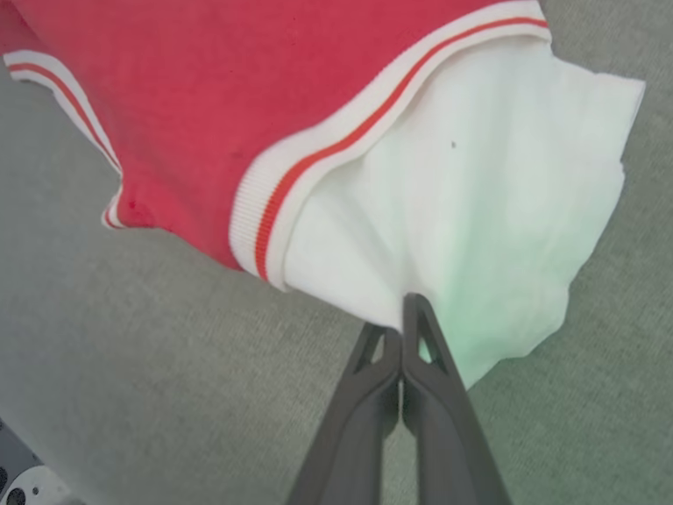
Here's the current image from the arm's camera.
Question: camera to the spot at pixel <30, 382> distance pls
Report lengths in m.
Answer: I'd say 0.230 m.

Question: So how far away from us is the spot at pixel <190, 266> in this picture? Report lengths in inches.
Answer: 8.2 in, roughly.

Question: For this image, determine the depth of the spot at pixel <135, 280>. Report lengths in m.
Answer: It's 0.217 m away.

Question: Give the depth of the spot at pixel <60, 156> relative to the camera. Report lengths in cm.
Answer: About 23.9 cm.

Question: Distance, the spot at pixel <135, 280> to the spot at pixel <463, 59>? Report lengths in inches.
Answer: Around 6.9 in, point to point.

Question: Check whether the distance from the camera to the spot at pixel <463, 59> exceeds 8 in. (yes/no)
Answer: no

